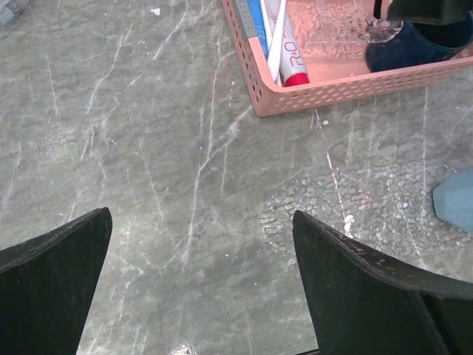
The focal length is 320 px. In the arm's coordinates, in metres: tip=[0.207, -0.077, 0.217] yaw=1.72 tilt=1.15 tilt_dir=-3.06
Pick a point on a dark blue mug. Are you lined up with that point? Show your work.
Dark blue mug: at (426, 44)
Spot straight below the gripper: (177, 242)
Gap right in the image ≈ 0.258 m
Gap up in the image ≈ 0.213 m
Image right, in the arm's axes = (cos(yaw), sin(yaw)) = (cos(1.72), sin(1.72)) = (-0.149, 0.989)
Image up, in the arm's axes = (-sin(yaw), cos(yaw)) = (-0.989, -0.149)
Move = gap right × image right + gap up × image up = 0.258 × (-0.149, 0.989) + 0.213 × (-0.989, -0.149) = (-0.249, 0.223) m
Target = tip + move = (0.207, -0.077) + (-0.249, 0.223) = (-0.042, 0.146) m
Distance to move = √((-0.249)² + 0.223²) = 0.334 m
Lined up (within 0.02 m)? 0.334 ≥ 0.02, so no
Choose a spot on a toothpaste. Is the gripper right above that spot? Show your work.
Toothpaste: at (293, 70)
Spot straight below the gripper: (177, 242)
Gap right in the image ≈ 0.126 m
Gap up in the image ≈ 0.201 m
Image right, in the arm's axes = (cos(yaw), sin(yaw)) = (cos(1.72), sin(1.72)) = (-0.149, 0.989)
Image up, in the arm's axes = (-sin(yaw), cos(yaw)) = (-0.989, -0.149)
Move = gap right × image right + gap up × image up = 0.126 × (-0.149, 0.989) + 0.201 × (-0.989, -0.149) = (-0.218, 0.095) m
Target = tip + move = (0.207, -0.077) + (-0.218, 0.095) = (-0.011, 0.018) m
Distance to move = √((-0.218)² + 0.095²) = 0.238 m
Lined up (within 0.02 m)? 0.238 ≥ 0.02, so no
